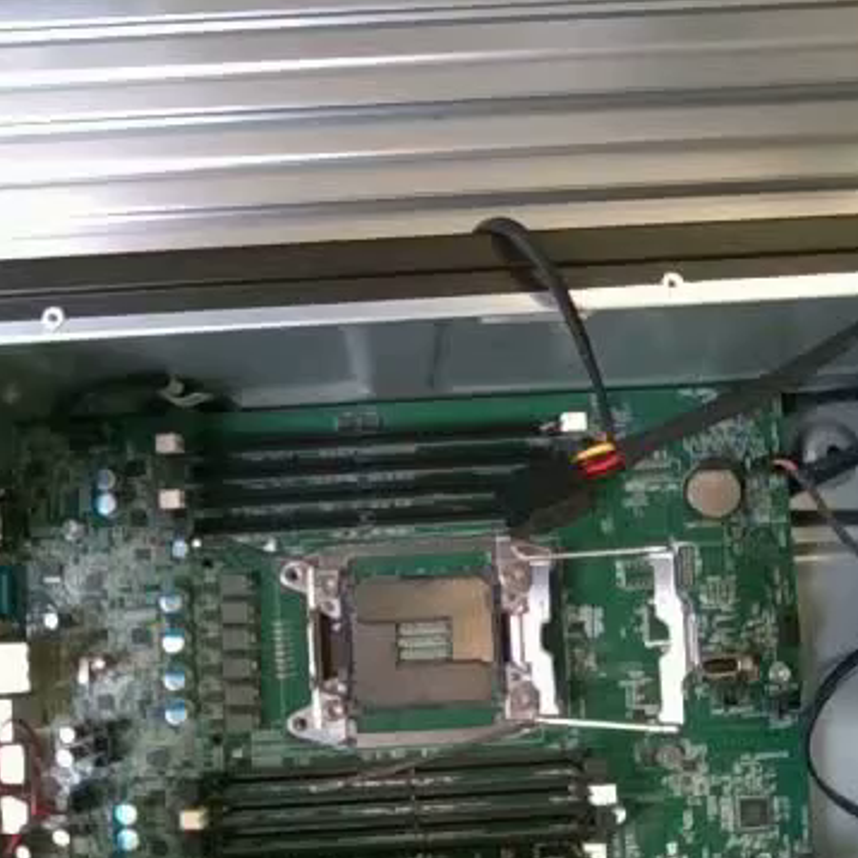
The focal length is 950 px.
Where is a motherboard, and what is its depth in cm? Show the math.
Position in the image: (322, 689)
Endpoints: (30, 736), (794, 669)
Span in pixels = √((794 - 30)² + (736 - 669)²) = 767 px
Physical span ≈ 28.6 cm
Depth = focal length × physical span / span in pixels = 950 × 28.6 / 767 = 35.4 cm
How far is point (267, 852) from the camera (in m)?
0.347
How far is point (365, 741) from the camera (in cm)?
35.1
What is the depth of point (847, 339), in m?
0.229
